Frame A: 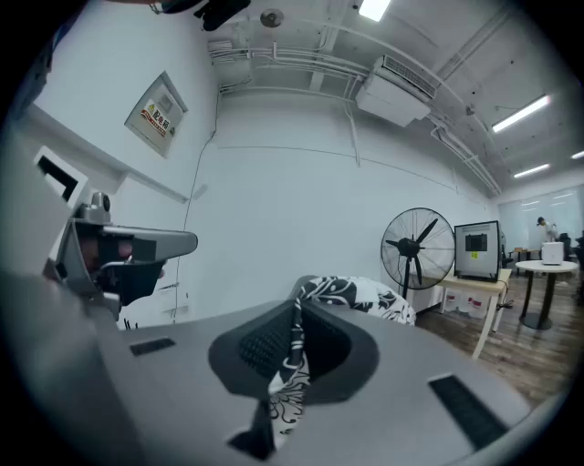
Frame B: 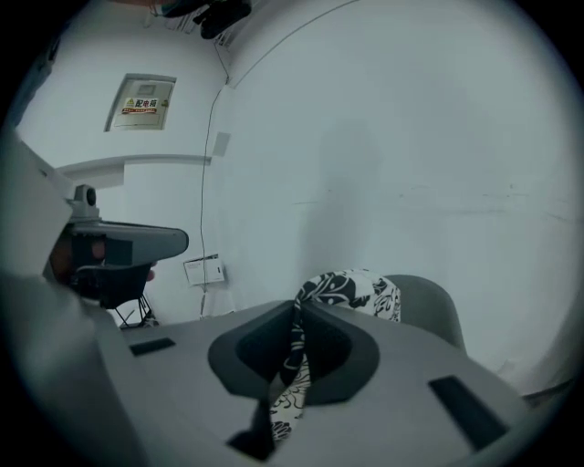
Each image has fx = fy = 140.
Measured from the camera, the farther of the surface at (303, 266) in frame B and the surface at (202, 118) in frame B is the surface at (202, 118) in frame B.
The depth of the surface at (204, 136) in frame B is 0.87 meters.
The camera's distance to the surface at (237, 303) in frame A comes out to 1.18 meters.
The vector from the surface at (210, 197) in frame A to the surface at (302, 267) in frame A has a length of 1.18 meters.
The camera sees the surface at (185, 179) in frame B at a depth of 0.89 meters.
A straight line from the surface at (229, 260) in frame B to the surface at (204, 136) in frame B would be 1.09 meters long.
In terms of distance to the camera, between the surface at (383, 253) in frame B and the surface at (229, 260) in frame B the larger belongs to the surface at (229, 260) in frame B.
